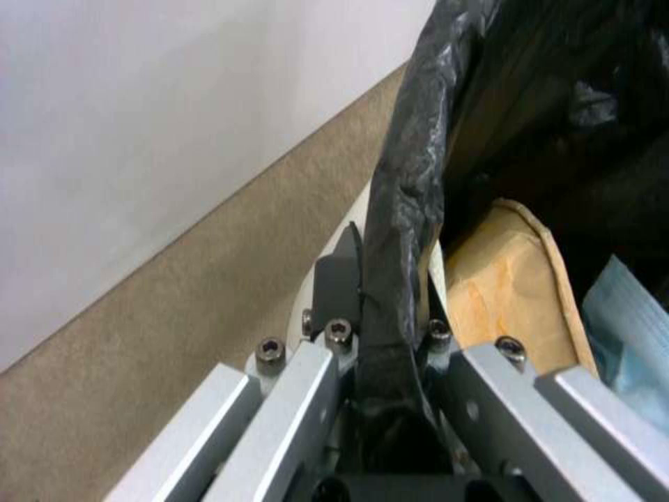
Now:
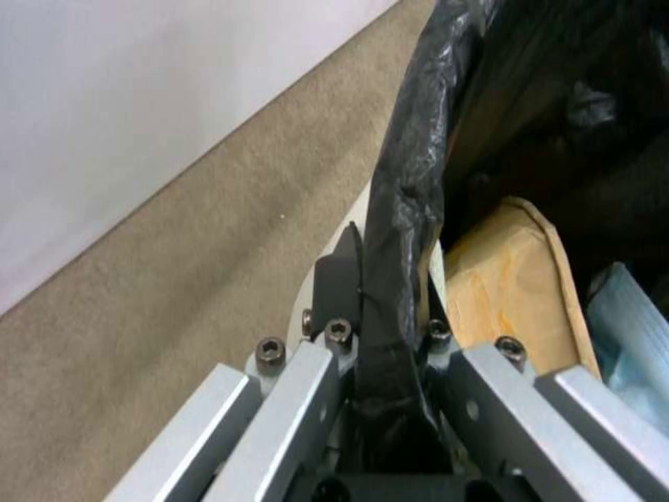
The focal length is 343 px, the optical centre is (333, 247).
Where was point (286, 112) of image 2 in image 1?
[321, 145]
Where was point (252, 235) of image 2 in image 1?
[288, 260]
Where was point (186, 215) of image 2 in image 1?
[228, 239]
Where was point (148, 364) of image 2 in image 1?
[189, 380]
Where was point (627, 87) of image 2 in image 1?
moved
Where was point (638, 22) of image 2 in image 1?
moved
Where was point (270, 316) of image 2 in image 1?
hidden
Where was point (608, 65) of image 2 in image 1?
moved
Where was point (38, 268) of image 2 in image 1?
[96, 283]
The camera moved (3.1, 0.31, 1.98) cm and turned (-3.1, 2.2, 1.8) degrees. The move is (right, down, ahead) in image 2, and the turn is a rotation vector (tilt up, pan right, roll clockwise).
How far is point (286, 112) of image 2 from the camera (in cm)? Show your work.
Same point in image 1: (321, 145)
Lens distortion: small, but non-square pixels can throw off triangulation
Depth by eye ≈ 57.5 cm
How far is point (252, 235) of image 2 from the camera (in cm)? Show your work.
Same point in image 1: (288, 260)
Lens distortion: small
Corrected for the turn = (288, 260) rotated by (3.1, -2.2, -1.8) degrees = (275, 243)
Parallax in x = 275 − 252 = 23 px
Pixels from centre = 275 − 333 = -58 px
Depth = (focal length × move right − pixels from centre × move ahead) / parallax = (343 × 3.1 − (-58) × 1.98) / 23 = (1063.3 − (-114.84)) / 23 = 1178.14 / 23 = 51.2 cm
